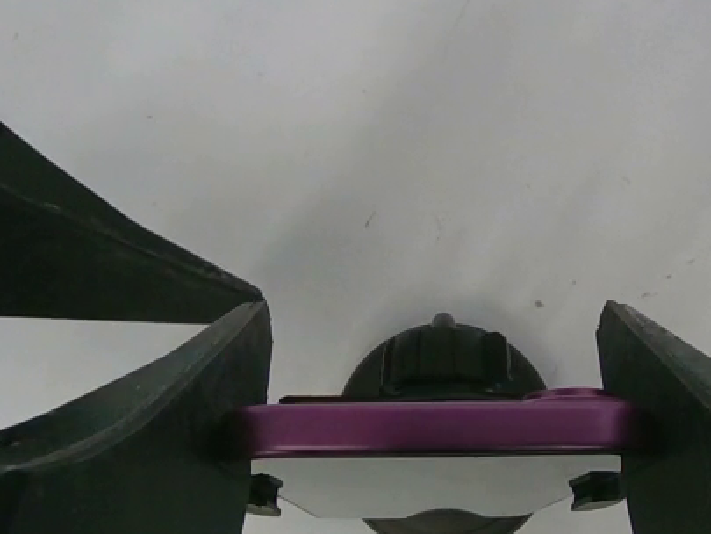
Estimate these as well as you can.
Operator: Give the depth of point (411, 448) relative to the camera.
a: 53 millimetres
b: 104 millimetres
Robot: b
Operator: Which sits further from the lens, point (545, 427) or point (109, 129)?
a: point (109, 129)
b: point (545, 427)
Robot: a
Operator: the depth at point (387, 440)?
a: 49 millimetres
b: 105 millimetres
Robot: b
Operator: Which of these is closer to the viewer: point (571, 250) or point (74, 273)?
a: point (74, 273)
b: point (571, 250)
Robot: a
Operator: Report the depth value at point (639, 148).
a: 174 millimetres
b: 370 millimetres
Robot: b
